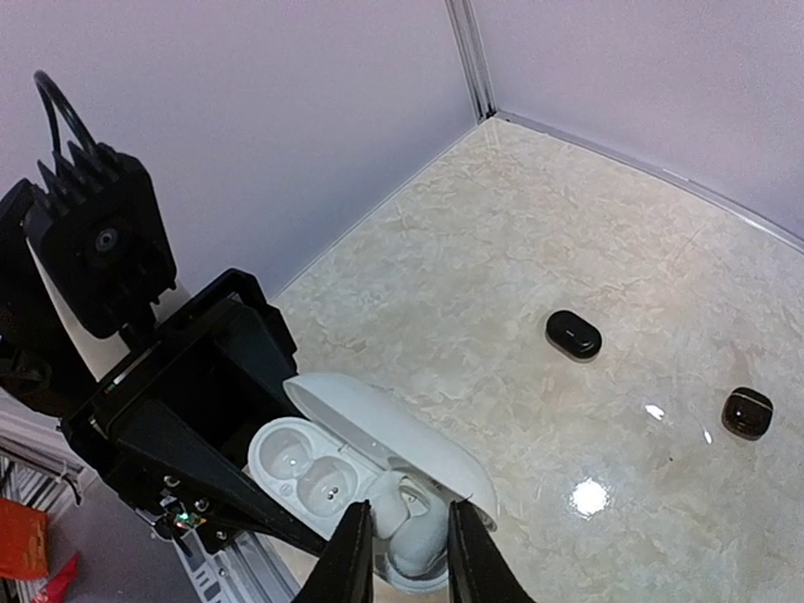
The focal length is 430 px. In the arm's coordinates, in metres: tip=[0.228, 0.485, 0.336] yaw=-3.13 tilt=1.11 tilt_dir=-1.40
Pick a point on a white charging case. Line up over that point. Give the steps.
White charging case: at (317, 465)
Where the gripper would land: (413, 522)
Offset right in the picture ≈ -0.025 m
Offset up in the picture ≈ 0.016 m
Picture right, in the arm's axes = (cos(yaw), sin(yaw)) = (cos(-3.13), sin(-3.13)) = (-1.000, -0.012)
Picture up, in the arm's axes = (-sin(yaw), cos(yaw)) = (0.012, -1.000)
Move = offset right × picture right + offset up × picture up = -0.025 × (-1.000, -0.012) + 0.016 × (0.012, -1.000) = (0.025, -0.016) m
Goal = tip + move = (0.228, 0.485) + (0.025, -0.016) = (0.253, 0.469) m
Distance to move = √(0.025² + (-0.016)²) = 0.030 m
Lined up before moving (within 0.02 m)? 0.030 ≥ 0.02, so no
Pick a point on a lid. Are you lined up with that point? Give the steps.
Lid: at (344, 405)
Where the gripper would land: (413, 522)
Offset right in the picture ≈ -0.012 m
Offset up in the picture ≈ 0.028 m
Picture right, in the arm's axes = (cos(yaw), sin(yaw)) = (cos(-3.13), sin(-3.13)) = (-1.000, -0.012)
Picture up, in the arm's axes = (-sin(yaw), cos(yaw)) = (0.012, -1.000)
Move = offset right × picture right + offset up × picture up = -0.012 × (-1.000, -0.012) + 0.028 × (0.012, -1.000) = (0.012, -0.028) m
Goal = tip + move = (0.228, 0.485) + (0.012, -0.028) = (0.240, 0.457) m
Distance to move = √(0.012² + (-0.028)²) = 0.030 m
Lined up (within 0.02 m)? 0.030 ≥ 0.02, so no
